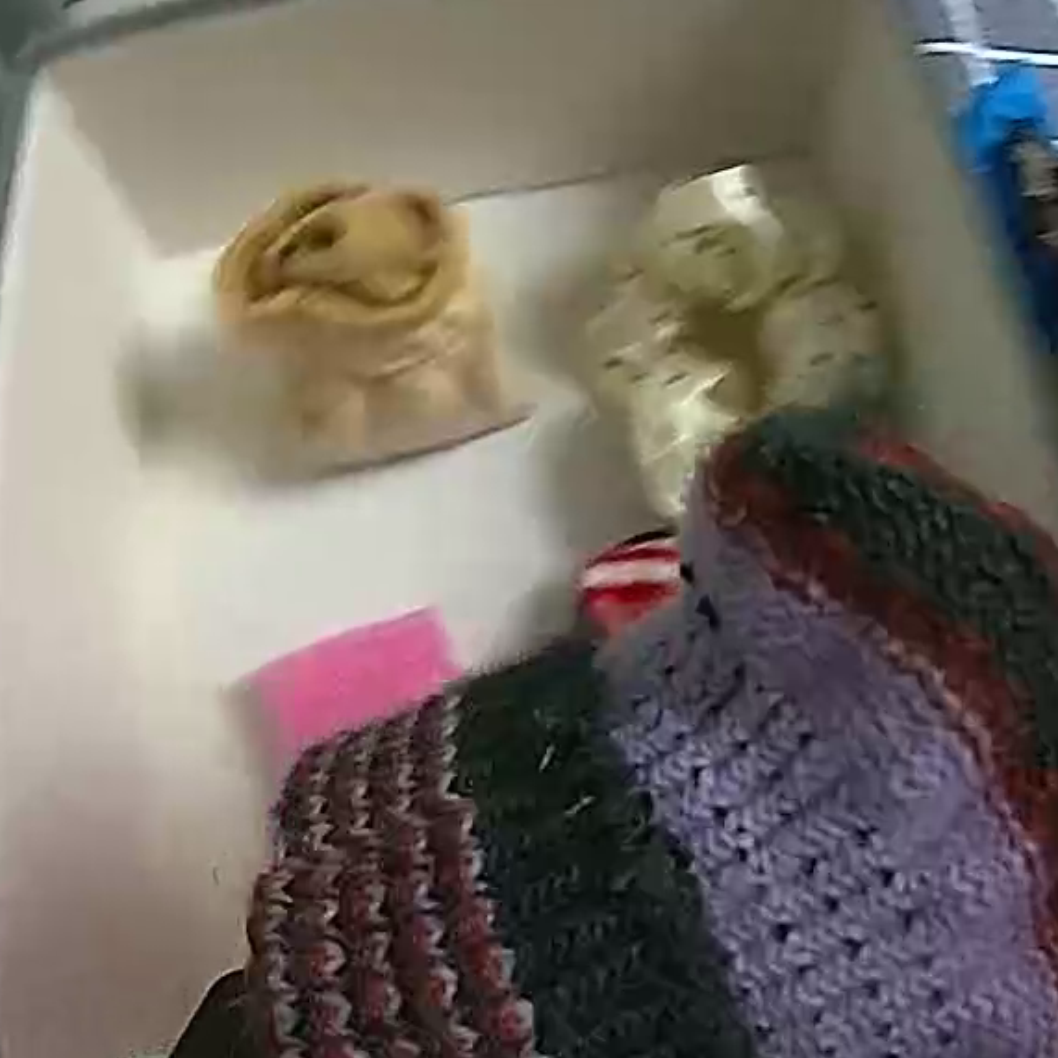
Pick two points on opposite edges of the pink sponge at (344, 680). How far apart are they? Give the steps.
True size ~ 4.7 cm
Endpoints: (267, 721), (443, 629)
Size in the image = sqrt((443 - 267)**2 + (721 - 629)**2) = 199 px
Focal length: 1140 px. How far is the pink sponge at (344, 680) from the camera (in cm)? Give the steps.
Distance = focal length * true size / size in the image = 1140 * 4.7 / 199 = 26.9 cm
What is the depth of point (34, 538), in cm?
20.5
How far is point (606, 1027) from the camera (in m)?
0.072
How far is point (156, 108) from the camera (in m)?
0.243
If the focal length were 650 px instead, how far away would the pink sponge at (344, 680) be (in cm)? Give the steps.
Distance = focal length * true size / size in the image = 650 * 4.7 / 199 = 15.4 cm
